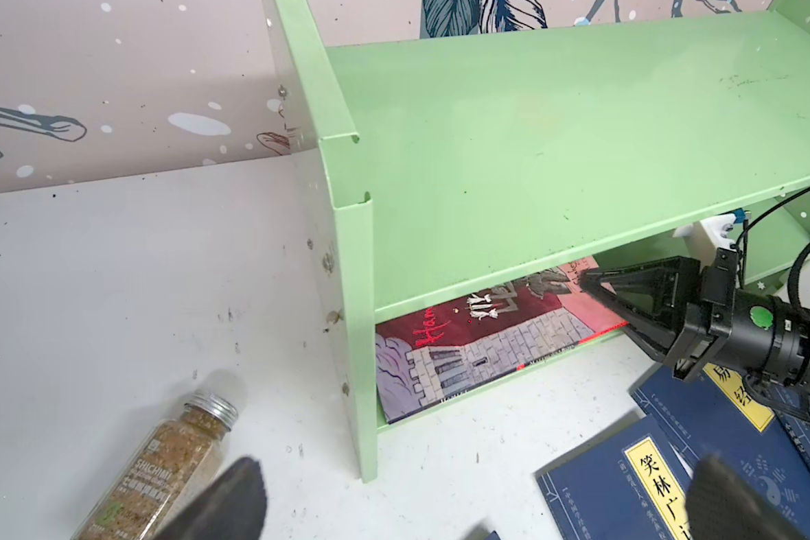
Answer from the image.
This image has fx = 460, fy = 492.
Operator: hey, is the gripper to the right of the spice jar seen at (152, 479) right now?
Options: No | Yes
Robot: Yes
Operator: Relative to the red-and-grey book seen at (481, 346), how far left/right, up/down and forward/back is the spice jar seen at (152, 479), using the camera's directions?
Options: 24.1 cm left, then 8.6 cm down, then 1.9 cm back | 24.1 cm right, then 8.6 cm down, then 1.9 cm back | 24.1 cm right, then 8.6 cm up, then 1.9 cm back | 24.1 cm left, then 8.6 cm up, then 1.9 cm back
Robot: 24.1 cm left, then 8.6 cm down, then 1.9 cm back
